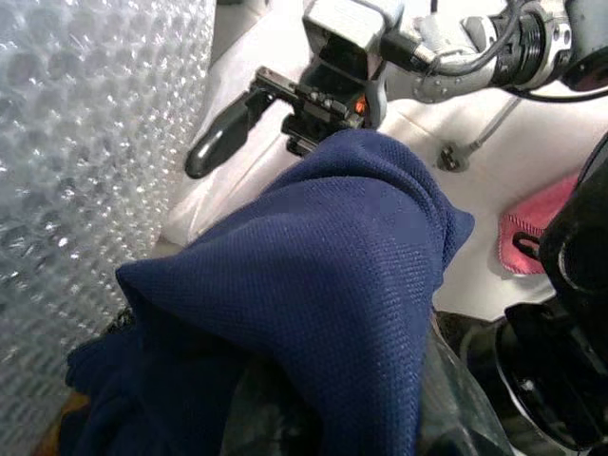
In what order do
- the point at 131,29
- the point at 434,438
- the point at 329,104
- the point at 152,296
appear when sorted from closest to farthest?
the point at 434,438 < the point at 152,296 < the point at 131,29 < the point at 329,104

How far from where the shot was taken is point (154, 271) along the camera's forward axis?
7.6cm

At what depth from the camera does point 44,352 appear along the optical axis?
0.483 ft

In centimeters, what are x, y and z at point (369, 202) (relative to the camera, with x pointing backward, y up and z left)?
(-7.5, 0.5, -1.2)

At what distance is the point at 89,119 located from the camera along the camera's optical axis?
0.346 ft

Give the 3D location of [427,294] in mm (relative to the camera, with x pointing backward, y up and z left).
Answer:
(-66, -12, -20)

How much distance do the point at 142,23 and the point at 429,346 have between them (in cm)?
11.3

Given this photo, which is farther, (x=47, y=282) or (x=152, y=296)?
(x=47, y=282)

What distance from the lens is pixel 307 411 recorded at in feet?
0.189

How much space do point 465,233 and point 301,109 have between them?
0.561ft

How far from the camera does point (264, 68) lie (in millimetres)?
254

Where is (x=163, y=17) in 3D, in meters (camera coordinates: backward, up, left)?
(-0.120, 0.065, 0.045)

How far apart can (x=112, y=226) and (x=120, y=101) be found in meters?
0.054

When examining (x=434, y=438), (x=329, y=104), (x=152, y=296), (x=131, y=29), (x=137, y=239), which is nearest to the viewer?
(x=434, y=438)

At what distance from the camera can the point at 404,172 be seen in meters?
0.093

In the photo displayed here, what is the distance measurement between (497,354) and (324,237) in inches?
7.69

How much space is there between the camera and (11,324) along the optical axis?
12.4 cm

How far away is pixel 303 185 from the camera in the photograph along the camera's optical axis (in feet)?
0.274

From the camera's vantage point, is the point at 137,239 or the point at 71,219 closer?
the point at 71,219

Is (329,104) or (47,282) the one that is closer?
(47,282)

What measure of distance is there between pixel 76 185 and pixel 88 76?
3.3 centimetres

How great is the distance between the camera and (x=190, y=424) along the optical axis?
89 millimetres

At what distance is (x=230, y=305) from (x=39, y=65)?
0.068m
